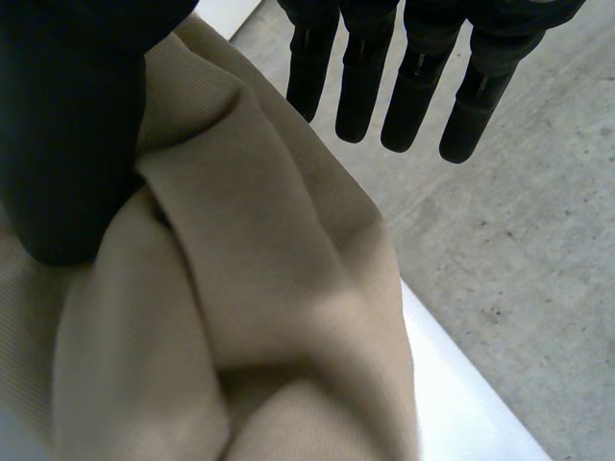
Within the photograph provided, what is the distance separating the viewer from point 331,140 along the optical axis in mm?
720

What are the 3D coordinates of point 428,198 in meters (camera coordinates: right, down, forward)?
(0.204, -0.048, 0.623)

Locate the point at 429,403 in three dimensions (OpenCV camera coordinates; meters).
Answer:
(0.095, 0.134, 0.285)

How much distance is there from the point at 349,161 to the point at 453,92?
20.7cm

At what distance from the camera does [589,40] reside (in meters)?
0.548

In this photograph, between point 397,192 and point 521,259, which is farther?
point 397,192

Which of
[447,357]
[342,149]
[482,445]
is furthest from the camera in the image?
[342,149]

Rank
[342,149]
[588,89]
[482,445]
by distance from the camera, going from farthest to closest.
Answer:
[342,149] > [588,89] > [482,445]

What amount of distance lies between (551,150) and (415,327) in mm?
348

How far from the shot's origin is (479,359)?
21.82 inches

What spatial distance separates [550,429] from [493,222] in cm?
29.2

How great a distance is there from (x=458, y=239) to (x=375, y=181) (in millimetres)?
171

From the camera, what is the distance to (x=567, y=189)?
1.753ft

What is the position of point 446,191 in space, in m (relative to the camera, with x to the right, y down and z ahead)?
(0.230, -0.058, 0.611)

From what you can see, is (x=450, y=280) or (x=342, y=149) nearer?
(x=450, y=280)

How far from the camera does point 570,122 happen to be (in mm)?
544

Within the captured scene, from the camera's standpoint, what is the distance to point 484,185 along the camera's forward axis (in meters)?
0.586

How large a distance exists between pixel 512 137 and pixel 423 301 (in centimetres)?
28.7

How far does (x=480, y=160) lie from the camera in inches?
23.35

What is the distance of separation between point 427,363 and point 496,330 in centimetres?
25.1

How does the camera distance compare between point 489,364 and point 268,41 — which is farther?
point 268,41

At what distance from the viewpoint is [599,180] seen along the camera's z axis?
51.9 cm

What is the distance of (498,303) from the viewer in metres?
0.554
